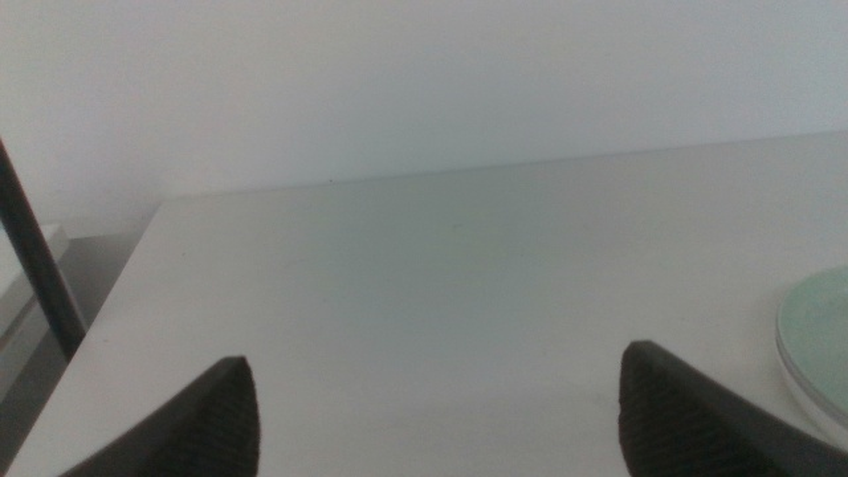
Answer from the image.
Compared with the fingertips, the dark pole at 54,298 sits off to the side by 26.0 cm to the left.
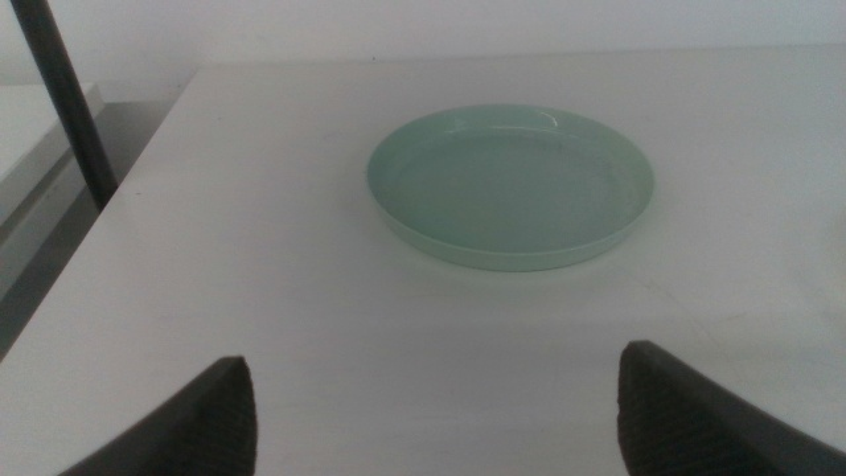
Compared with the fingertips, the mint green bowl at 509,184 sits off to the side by 5.7 cm to the right.
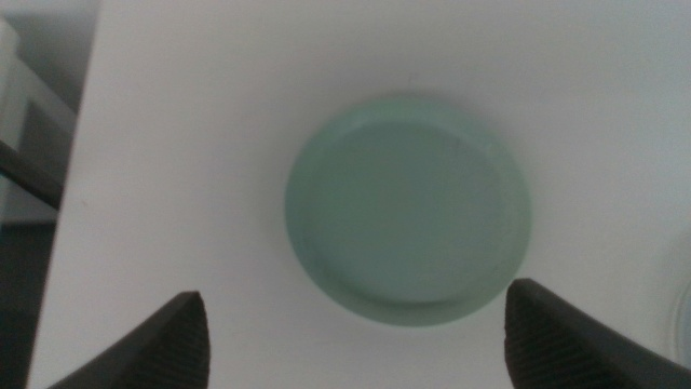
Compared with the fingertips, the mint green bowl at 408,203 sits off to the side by 4.6 cm to the right.
